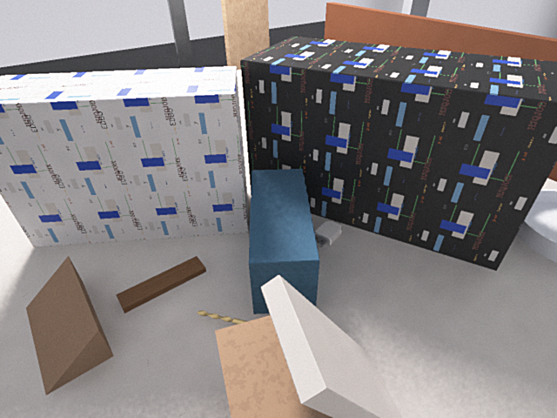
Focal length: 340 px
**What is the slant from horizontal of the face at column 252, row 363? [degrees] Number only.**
0

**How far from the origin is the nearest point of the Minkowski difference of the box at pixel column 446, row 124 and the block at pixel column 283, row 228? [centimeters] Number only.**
0.7

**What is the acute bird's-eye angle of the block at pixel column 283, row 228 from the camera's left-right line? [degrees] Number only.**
88

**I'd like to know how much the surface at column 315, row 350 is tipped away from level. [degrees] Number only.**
58

